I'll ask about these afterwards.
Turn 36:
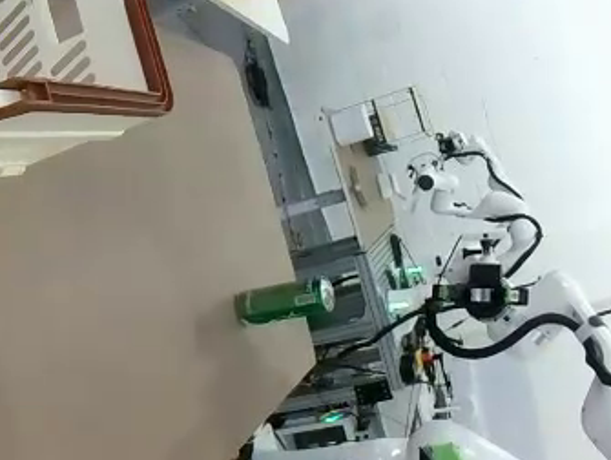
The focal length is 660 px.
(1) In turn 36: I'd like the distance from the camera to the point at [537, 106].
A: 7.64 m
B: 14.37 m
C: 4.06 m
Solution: C: 4.06 m
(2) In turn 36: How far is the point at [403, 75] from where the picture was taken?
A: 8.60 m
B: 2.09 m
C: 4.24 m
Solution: C: 4.24 m
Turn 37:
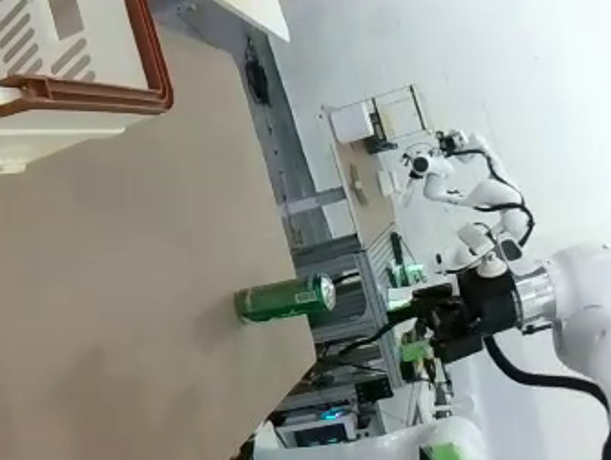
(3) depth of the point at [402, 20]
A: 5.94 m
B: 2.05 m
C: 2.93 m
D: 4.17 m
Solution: D: 4.17 m
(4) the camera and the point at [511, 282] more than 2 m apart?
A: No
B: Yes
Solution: A: No
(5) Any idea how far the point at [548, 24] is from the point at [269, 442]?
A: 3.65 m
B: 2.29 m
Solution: A: 3.65 m
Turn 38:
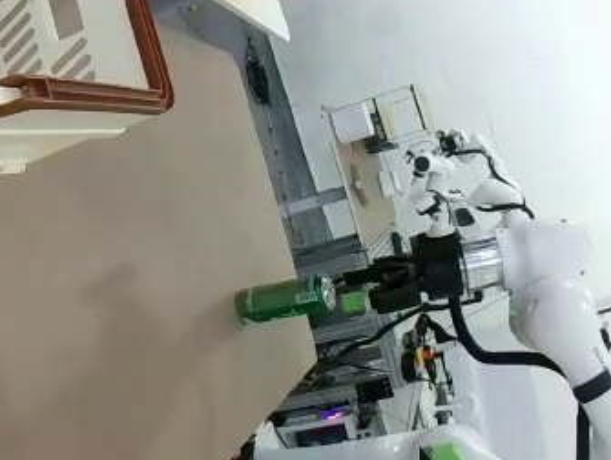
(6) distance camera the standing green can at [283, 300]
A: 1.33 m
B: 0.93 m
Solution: B: 0.93 m
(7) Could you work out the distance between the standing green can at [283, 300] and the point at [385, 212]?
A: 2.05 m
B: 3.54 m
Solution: A: 2.05 m
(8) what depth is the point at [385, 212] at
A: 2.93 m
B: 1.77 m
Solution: A: 2.93 m
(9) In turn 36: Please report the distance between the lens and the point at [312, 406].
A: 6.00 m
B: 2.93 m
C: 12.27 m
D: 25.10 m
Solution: B: 2.93 m
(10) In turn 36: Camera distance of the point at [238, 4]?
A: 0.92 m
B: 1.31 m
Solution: B: 1.31 m
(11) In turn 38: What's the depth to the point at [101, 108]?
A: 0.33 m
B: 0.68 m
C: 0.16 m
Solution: A: 0.33 m
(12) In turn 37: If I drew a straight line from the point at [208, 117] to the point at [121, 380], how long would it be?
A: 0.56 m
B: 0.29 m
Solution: A: 0.56 m
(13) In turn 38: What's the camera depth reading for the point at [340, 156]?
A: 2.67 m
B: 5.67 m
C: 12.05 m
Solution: A: 2.67 m
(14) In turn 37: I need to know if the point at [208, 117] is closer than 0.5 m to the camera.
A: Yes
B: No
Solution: B: No
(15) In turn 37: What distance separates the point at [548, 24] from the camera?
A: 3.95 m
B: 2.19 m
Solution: A: 3.95 m
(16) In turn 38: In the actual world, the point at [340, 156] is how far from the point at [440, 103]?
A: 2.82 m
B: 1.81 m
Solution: B: 1.81 m
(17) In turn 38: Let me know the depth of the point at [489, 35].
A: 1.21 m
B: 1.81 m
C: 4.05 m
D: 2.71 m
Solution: C: 4.05 m
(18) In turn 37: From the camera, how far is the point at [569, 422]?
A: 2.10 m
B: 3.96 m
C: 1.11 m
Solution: B: 3.96 m
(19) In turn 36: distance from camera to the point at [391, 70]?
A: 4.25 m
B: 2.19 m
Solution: A: 4.25 m
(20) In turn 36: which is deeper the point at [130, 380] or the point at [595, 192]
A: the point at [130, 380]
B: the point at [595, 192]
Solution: B: the point at [595, 192]
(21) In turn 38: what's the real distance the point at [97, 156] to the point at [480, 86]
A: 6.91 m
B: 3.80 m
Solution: B: 3.80 m
